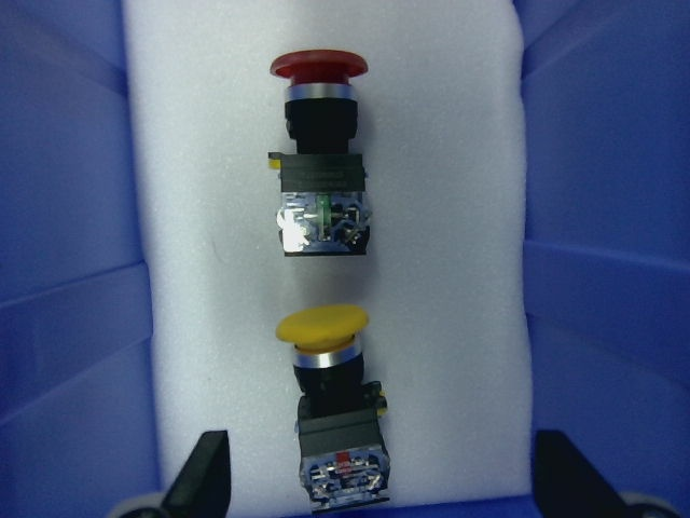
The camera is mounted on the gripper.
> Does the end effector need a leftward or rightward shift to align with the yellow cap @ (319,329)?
left
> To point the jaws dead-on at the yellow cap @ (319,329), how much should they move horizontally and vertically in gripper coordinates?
2.4 cm left, then 2.6 cm up
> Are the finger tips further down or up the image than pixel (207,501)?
up
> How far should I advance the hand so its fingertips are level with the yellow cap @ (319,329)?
~4.1 cm
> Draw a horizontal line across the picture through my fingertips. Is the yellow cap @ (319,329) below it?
no
